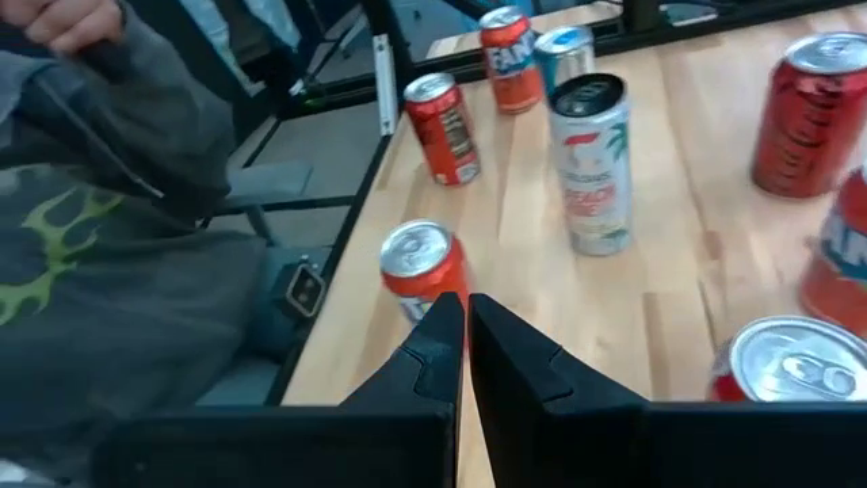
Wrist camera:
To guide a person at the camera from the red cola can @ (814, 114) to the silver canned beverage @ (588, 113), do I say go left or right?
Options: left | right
left
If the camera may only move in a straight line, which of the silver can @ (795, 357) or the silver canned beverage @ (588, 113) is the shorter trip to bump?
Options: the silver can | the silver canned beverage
the silver can
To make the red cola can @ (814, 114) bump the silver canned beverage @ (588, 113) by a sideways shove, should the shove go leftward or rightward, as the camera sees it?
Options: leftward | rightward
leftward
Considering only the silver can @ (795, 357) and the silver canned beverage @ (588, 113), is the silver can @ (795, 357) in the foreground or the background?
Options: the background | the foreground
the foreground
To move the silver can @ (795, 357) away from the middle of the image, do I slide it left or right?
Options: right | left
right
